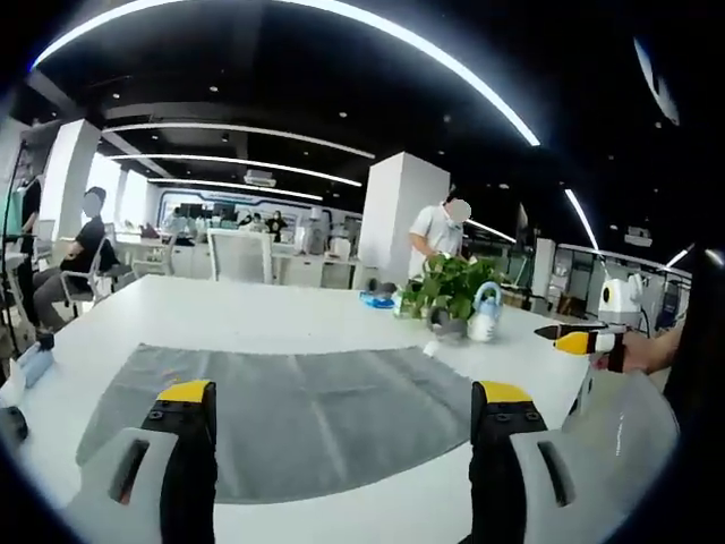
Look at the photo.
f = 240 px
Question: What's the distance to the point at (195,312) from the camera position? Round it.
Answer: 60 cm

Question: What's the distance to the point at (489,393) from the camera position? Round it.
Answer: 9 cm

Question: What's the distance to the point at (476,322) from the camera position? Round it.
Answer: 73 cm

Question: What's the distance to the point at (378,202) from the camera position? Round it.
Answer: 394 cm

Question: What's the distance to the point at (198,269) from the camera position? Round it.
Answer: 227 cm

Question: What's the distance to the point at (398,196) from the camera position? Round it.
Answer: 345 cm

